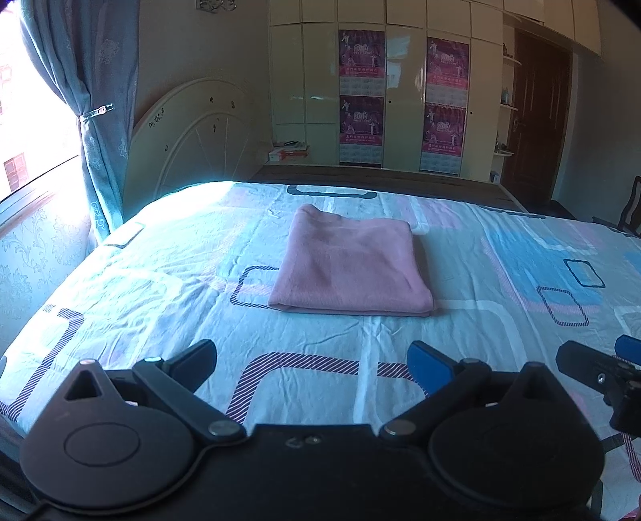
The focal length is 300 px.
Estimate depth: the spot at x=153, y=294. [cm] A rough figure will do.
48 cm
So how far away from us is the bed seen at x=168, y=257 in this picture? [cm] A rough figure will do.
57 cm
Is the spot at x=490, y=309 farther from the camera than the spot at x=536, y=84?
no
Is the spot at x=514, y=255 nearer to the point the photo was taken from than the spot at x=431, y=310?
no
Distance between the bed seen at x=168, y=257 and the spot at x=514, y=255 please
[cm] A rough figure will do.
76 cm
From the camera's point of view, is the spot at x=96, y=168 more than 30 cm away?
yes
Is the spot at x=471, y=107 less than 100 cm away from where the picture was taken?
no
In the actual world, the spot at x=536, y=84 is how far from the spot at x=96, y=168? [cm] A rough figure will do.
378 cm
